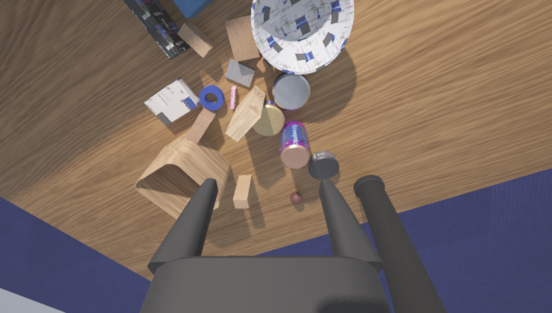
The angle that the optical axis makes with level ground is 54 deg.
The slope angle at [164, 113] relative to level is 0 deg.
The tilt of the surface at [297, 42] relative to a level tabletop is 60 deg.
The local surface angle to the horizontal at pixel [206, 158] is 90 deg.
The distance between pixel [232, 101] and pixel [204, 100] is 66 mm.
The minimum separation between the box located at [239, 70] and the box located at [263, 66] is 20 mm.
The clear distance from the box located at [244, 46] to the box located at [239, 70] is 5 mm.
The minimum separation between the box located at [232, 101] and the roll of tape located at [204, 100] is 18 mm.
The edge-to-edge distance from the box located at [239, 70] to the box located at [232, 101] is 13 mm.
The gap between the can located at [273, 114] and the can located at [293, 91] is 5 mm.
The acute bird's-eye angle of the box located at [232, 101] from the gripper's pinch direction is 81 deg.
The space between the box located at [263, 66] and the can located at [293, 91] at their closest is 33 mm.
